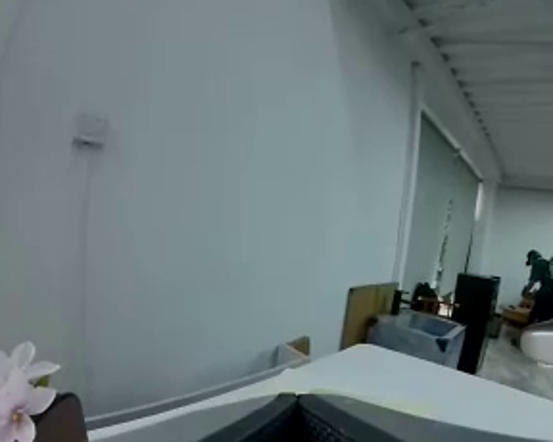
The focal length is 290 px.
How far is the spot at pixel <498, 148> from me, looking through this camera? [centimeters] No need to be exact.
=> It's roughly 357 centimeters from the lens.
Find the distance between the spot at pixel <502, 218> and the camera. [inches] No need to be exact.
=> Estimated at 165 inches.
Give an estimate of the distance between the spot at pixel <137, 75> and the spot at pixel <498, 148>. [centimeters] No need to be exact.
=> ~461 centimeters
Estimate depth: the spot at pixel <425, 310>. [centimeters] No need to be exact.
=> Around 261 centimeters.
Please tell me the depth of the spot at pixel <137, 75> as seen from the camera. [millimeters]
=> Approximately 794 millimeters.
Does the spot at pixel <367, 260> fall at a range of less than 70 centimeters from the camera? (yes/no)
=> no
